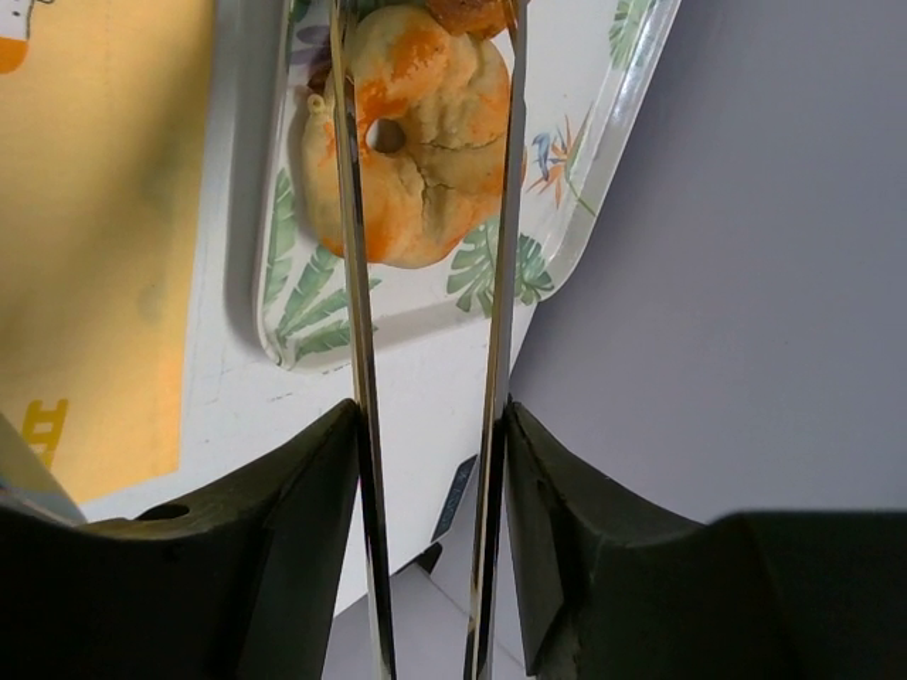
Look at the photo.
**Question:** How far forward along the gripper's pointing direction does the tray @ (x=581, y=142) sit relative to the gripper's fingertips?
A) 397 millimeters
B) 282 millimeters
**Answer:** B) 282 millimeters

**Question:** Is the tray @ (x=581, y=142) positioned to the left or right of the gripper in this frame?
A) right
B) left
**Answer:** A) right

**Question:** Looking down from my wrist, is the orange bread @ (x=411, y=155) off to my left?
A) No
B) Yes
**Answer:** B) Yes

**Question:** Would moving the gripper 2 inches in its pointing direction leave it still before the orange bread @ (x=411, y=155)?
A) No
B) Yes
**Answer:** B) Yes

